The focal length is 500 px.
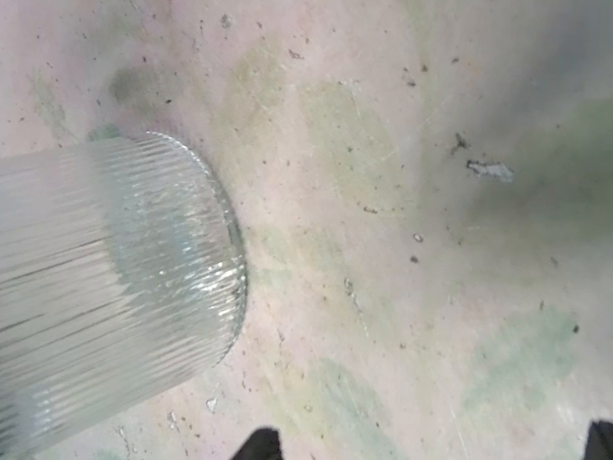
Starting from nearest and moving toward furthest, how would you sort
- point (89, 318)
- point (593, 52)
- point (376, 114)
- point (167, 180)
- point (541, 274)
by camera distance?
point (593, 52), point (541, 274), point (376, 114), point (89, 318), point (167, 180)

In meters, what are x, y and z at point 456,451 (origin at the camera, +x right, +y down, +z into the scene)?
(0.043, 0.057, 0.143)

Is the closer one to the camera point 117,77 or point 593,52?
point 593,52

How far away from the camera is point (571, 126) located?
10.0 cm

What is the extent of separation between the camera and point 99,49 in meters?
0.219

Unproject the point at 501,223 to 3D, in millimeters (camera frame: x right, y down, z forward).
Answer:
(48, -1, 117)

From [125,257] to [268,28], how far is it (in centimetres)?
7.7

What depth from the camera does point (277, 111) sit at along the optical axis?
0.525ft

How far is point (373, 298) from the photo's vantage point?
151 mm

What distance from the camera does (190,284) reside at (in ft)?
0.575

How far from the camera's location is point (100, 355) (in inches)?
6.47

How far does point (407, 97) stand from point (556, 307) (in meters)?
0.061

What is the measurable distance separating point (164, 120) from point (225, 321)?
0.073 m

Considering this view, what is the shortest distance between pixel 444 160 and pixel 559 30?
0.134 feet

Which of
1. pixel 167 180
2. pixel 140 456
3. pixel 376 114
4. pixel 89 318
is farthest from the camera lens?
pixel 140 456

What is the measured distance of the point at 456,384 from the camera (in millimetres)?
138

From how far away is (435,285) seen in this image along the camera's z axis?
0.443ft

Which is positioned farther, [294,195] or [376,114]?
[294,195]

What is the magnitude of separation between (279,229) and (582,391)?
0.100m

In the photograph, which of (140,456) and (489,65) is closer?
(489,65)

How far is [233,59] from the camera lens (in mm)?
168

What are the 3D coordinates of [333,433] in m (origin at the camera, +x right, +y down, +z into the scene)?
(0.011, 0.061, 0.176)
